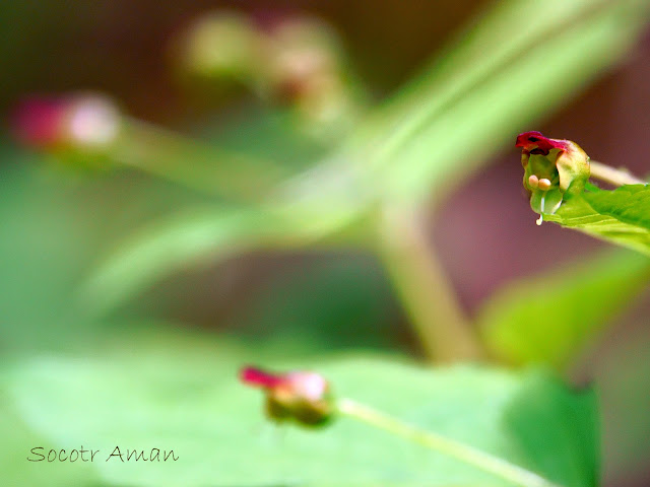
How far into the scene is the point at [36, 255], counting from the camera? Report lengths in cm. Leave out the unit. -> 14.7
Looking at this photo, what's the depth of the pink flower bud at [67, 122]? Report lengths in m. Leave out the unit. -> 0.098
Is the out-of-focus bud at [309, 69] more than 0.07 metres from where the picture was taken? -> Yes
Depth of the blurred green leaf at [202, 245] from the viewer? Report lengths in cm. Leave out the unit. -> 8.9
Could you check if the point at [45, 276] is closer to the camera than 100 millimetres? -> No
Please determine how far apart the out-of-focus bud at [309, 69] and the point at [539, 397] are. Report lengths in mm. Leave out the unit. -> 42
